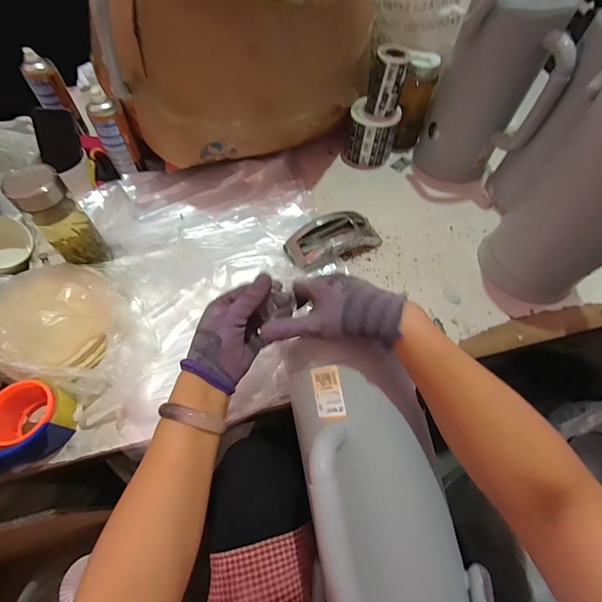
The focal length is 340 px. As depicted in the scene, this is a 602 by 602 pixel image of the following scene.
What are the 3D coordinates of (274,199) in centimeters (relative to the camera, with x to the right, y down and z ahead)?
(-5.5, -20.4, 66.3)

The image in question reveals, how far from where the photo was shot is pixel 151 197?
703mm

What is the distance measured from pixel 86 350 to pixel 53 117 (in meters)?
0.473

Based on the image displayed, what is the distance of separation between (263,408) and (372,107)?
63.4 centimetres

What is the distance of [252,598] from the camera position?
38.6 cm

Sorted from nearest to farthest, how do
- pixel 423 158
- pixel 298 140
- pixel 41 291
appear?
pixel 41 291
pixel 298 140
pixel 423 158

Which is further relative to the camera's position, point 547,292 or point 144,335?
point 547,292

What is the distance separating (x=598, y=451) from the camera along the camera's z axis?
28.85 inches

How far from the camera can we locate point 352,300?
329 mm

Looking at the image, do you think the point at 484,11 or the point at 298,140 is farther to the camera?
the point at 298,140

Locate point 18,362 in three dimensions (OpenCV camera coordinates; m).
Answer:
(-0.382, 0.081, 0.445)

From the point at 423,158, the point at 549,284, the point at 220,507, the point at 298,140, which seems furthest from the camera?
the point at 423,158

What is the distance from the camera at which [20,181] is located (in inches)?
17.97

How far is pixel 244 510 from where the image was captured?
0.434 metres

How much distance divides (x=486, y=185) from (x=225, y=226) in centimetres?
59.3

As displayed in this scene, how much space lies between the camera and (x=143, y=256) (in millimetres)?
596

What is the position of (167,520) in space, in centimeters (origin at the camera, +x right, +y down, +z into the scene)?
(-11.6, 19.1, 29.5)

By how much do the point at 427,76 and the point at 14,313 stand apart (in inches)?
33.41

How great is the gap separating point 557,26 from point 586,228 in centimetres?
31.6

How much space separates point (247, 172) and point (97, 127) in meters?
0.299

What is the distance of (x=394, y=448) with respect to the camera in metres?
0.382

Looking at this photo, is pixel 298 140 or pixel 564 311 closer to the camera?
pixel 564 311

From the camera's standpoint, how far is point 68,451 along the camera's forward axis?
0.465 metres
